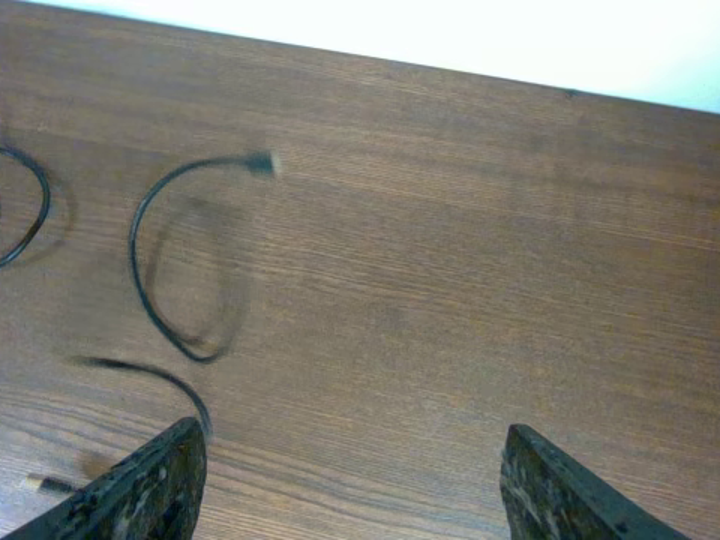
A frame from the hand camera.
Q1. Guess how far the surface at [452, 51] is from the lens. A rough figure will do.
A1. 47 cm

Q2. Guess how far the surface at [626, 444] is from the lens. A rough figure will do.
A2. 39 cm

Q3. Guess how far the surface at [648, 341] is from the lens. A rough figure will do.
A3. 41 cm

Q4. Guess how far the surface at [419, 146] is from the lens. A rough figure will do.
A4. 47 cm

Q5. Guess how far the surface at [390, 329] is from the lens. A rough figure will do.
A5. 41 cm

